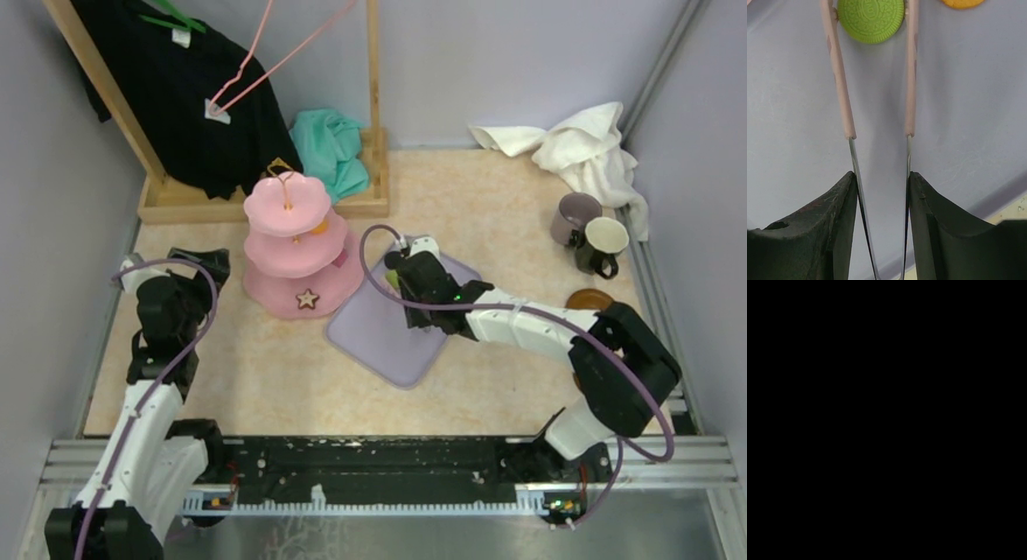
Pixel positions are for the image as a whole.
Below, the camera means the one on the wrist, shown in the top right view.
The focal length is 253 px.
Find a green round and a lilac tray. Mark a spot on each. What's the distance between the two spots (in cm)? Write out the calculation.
Green round: pixel (870, 19), depth ≈ 16.4 cm
Lilac tray: pixel (1005, 116), depth ≈ 18.1 cm
Gap in the image plane ≈ 11.4 cm
Depth gap = 18.1 − 16.4 = 1.7 cm
Straight-line distance = √(gap in the image plane² + depth gap²) = √(11.4² + 1.7²) = 11.5 cm
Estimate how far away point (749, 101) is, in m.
0.189
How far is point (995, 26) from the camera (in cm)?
17.1
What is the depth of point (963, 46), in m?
0.174
